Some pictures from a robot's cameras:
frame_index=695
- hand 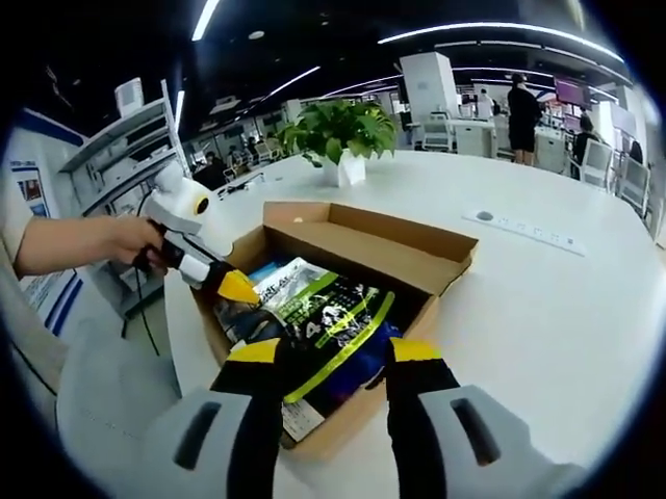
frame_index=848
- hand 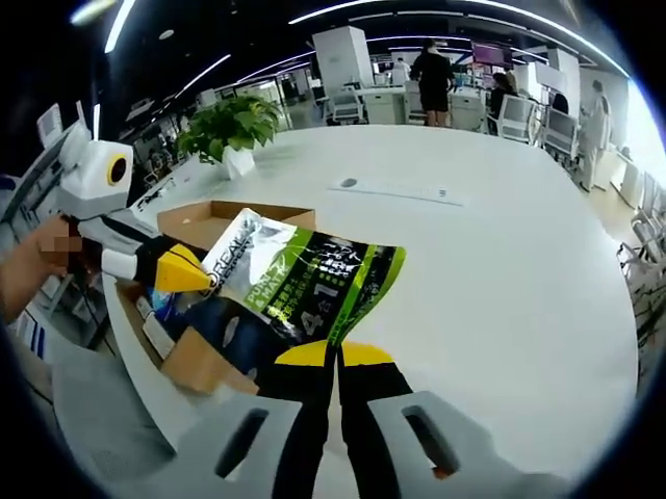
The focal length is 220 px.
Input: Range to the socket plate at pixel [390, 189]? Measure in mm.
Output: Roughly 439 millimeters
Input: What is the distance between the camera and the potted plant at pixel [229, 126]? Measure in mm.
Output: Roughly 551 millimeters
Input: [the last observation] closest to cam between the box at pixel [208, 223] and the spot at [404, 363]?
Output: The spot at [404, 363]
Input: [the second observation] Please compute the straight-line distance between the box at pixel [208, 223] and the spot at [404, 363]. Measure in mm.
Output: Roughly 434 millimeters
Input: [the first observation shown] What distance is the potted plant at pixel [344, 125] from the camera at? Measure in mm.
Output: Roughly 557 millimeters
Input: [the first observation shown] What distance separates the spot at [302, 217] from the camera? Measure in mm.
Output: Roughly 410 millimeters
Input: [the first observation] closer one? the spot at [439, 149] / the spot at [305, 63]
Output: The spot at [439, 149]
